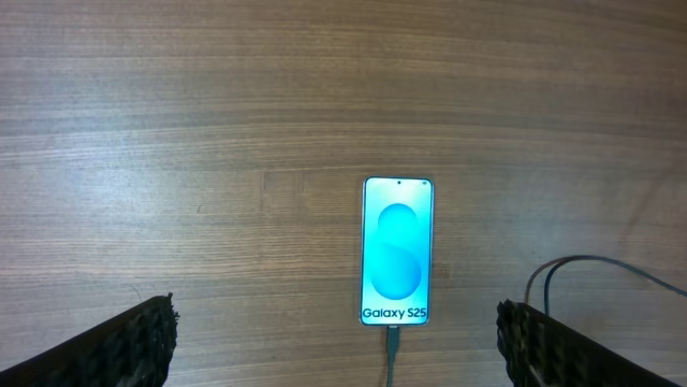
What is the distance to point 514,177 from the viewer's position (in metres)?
0.372

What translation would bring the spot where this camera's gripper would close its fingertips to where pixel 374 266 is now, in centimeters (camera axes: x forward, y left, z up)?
(24.9, -3.0, -3.7)

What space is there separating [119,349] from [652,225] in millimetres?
512

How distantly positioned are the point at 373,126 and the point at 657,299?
380 mm

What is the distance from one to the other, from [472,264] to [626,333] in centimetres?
20.1

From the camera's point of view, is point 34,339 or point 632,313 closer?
point 34,339

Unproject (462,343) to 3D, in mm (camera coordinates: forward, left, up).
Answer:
(361, -123, -155)

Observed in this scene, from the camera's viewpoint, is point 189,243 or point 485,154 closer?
point 189,243

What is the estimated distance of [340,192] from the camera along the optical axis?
0.347 meters

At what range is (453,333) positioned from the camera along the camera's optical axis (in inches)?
14.16

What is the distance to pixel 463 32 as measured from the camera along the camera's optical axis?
0.367 m

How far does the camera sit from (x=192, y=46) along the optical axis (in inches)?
13.07

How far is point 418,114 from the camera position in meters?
0.359

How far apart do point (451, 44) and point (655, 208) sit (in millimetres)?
300

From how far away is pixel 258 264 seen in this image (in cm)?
33.6

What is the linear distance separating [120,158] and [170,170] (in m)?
0.045

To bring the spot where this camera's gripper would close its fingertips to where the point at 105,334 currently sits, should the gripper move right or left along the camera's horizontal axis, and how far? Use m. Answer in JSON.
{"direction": "left", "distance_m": 0.047}

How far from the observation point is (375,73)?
0.354 m

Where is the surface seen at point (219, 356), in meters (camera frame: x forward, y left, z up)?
(0.329, 0.119, -0.154)

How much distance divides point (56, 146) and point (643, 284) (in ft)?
2.049

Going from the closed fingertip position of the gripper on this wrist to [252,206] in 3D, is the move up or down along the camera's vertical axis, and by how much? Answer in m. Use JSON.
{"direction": "up", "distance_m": 0.022}

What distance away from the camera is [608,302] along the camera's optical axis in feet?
1.259

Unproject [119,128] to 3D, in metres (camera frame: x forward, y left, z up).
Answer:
(0.322, 0.210, 0.062)

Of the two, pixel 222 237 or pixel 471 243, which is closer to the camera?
pixel 222 237

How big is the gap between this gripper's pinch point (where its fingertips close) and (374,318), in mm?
266
